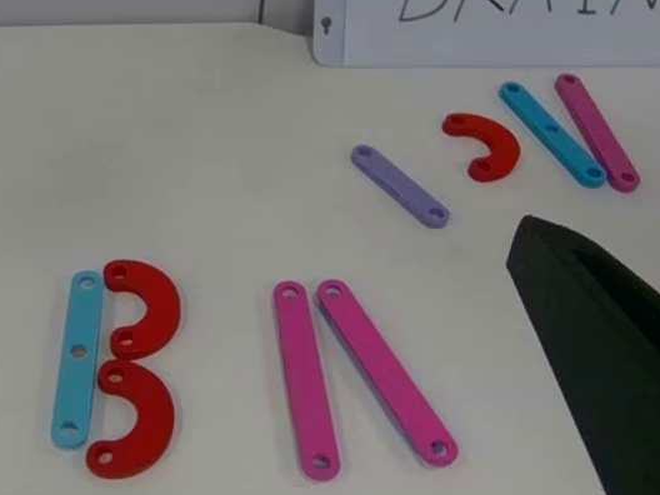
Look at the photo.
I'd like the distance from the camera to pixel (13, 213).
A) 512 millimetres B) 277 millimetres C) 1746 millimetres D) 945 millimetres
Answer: A)
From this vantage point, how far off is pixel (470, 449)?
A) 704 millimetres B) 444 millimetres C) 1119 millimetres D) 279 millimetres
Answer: B)
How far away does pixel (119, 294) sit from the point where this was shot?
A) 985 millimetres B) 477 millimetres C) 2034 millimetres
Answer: B)
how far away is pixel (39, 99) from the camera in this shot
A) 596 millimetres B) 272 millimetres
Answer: A)
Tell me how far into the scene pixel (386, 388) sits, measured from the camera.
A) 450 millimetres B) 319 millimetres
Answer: A)
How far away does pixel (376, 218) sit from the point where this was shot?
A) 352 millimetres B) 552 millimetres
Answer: B)
